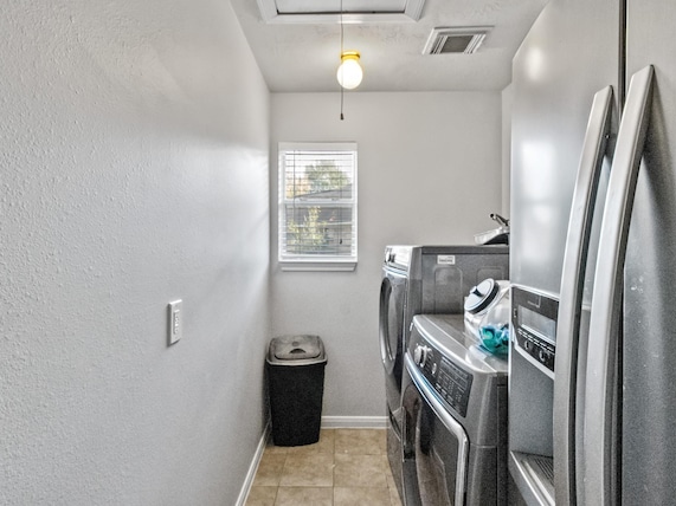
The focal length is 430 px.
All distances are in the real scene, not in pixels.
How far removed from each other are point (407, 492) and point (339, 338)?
5.06 ft

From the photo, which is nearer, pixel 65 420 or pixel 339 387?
pixel 65 420

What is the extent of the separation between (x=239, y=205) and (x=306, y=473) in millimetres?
1663

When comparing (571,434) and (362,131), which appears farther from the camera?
(362,131)

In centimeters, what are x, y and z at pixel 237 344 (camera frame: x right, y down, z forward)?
(-51, 46, 214)

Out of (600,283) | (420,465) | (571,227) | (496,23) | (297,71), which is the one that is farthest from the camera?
(297,71)

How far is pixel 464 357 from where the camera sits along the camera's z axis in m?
1.25

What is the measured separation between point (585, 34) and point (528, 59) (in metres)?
0.24

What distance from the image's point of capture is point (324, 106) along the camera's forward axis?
10.5 feet

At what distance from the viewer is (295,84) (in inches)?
119

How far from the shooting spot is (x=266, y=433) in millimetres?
2969

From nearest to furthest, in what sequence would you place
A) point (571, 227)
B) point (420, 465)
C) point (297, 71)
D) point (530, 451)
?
point (571, 227), point (530, 451), point (420, 465), point (297, 71)

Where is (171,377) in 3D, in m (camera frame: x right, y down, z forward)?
(-0.50, 0.37, 1.26)

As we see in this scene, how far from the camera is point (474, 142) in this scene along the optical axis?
3.21m

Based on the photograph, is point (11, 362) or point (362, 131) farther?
point (362, 131)

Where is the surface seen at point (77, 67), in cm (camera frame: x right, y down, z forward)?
(-49, -35, 80)

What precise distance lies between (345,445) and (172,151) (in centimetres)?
240

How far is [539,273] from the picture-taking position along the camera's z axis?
83 cm

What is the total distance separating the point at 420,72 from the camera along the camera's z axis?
2.84 meters

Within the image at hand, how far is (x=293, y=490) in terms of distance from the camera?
94.7 inches

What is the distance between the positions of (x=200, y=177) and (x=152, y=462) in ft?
3.08

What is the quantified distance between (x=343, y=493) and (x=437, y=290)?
128 centimetres

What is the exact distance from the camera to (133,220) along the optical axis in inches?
40.3
